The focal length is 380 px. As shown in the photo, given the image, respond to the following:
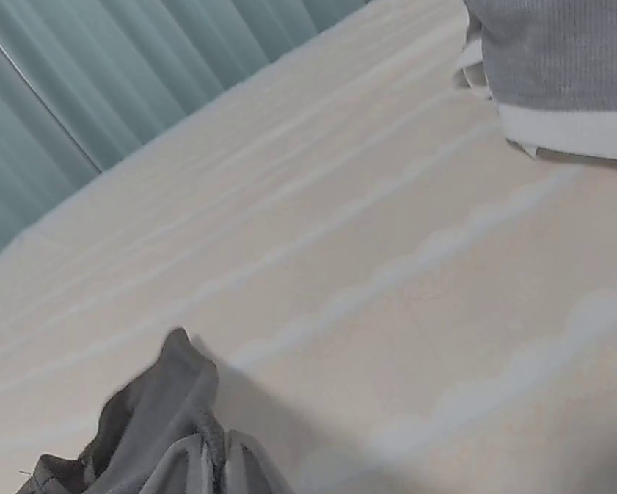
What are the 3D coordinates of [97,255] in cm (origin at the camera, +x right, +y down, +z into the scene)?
(-27.2, 1.1, 44.3)

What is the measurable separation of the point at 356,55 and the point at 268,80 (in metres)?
0.258

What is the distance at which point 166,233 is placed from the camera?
1.259ft

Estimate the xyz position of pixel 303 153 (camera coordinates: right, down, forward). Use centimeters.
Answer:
(-0.3, -9.0, 36.9)

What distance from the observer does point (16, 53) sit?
995 millimetres

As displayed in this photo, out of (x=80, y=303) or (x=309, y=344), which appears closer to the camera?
(x=309, y=344)

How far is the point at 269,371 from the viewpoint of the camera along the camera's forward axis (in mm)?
187

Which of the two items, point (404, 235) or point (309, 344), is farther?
point (404, 235)

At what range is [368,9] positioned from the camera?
2.638 ft

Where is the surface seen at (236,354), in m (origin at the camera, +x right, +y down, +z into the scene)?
(-0.038, 0.060, 0.205)

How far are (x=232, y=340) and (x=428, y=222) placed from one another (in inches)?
5.12

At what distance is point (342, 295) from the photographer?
0.205 metres

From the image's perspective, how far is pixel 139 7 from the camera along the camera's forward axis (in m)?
1.035

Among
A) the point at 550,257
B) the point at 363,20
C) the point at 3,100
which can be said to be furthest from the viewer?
the point at 3,100

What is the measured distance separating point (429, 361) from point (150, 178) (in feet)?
1.899

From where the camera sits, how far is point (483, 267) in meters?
0.177

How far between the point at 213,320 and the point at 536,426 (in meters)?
0.185

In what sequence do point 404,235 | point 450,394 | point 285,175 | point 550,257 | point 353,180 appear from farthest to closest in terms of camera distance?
point 285,175
point 353,180
point 404,235
point 550,257
point 450,394

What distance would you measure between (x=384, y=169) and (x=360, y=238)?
7.1cm

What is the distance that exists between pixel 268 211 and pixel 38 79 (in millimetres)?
1325

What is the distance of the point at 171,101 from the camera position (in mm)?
1238

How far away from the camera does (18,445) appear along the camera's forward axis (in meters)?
0.212

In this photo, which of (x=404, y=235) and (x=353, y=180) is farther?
(x=353, y=180)
